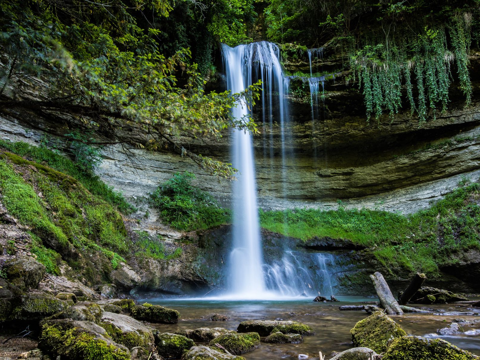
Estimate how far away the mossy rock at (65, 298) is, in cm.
411.7
